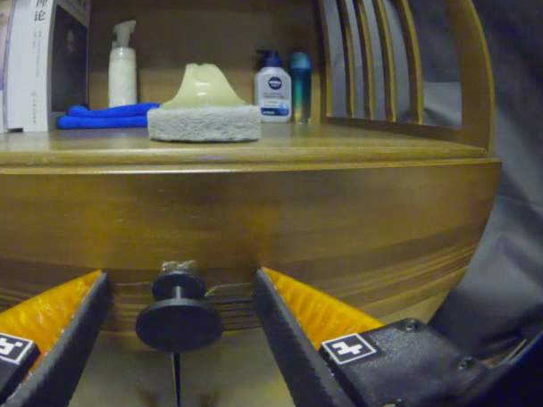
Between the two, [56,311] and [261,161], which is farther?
[261,161]

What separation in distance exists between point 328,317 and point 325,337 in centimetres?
1.5

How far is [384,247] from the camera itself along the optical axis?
0.186 meters

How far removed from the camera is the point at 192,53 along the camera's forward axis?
1.448 ft

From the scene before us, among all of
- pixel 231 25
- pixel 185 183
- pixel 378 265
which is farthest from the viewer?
pixel 231 25

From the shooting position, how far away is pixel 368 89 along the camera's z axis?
0.390 meters

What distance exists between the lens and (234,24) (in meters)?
0.443

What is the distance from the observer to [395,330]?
0.089 m

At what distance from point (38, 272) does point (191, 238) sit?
0.310ft

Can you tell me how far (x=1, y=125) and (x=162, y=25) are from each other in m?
0.354

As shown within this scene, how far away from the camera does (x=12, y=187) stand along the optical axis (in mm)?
100

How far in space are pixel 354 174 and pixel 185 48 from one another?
0.453 meters

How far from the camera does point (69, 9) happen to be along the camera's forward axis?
241mm

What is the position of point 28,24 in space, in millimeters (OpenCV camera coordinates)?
(-291, -259, 191)

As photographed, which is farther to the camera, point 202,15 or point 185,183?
point 202,15

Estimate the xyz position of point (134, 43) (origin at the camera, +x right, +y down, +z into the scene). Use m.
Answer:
(-0.227, -0.327, 0.391)

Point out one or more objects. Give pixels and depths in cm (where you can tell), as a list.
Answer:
- blue cloth [107, 116]: 32.7 cm
- white spray bottle [122, 67]: 36.5 cm
- drawer knob [179, 317]: 11.3 cm
- worktop [366, 147]

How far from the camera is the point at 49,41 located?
0.718 ft
